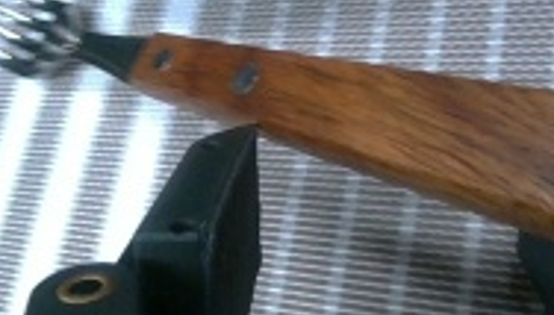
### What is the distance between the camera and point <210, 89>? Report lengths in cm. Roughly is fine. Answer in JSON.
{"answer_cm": 11}

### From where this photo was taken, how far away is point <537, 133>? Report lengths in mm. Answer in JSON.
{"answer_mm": 70}

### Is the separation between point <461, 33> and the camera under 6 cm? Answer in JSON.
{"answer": false}

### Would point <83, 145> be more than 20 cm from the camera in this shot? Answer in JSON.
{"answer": false}

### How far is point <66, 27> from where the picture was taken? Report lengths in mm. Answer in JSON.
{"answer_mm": 181}

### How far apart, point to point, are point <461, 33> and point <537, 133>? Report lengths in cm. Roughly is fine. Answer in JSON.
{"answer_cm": 7}

